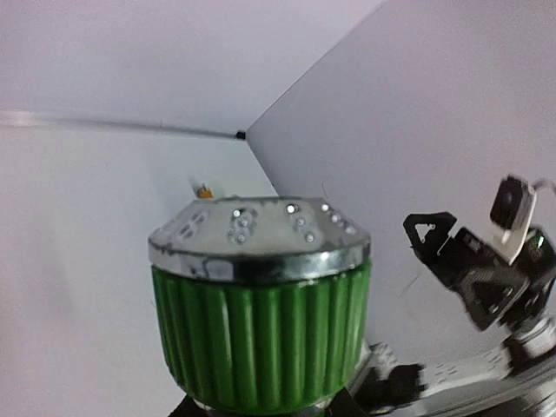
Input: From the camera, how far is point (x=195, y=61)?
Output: About 55 cm from the camera.
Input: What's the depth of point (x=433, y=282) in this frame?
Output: Looks like 63 cm.
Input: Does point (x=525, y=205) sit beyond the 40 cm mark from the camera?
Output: Nope
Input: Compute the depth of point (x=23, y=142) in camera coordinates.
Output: It's 36 cm away.
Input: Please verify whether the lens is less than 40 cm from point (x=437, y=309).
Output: Nope
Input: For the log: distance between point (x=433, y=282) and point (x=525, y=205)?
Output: Somewhere around 48 cm.
